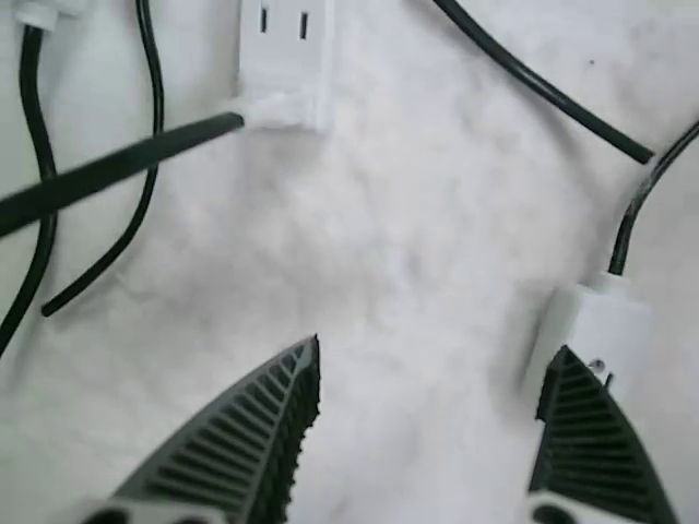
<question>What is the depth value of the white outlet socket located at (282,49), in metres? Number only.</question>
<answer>0.157</answer>
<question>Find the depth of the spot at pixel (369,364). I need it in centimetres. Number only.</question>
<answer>19.5</answer>
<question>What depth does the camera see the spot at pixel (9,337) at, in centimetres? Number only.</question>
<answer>18.3</answer>
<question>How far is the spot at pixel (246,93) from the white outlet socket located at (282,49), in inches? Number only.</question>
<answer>0.7</answer>
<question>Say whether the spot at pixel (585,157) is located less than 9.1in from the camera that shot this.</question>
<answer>Yes.</answer>
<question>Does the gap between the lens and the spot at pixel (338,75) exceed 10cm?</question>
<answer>Yes.</answer>
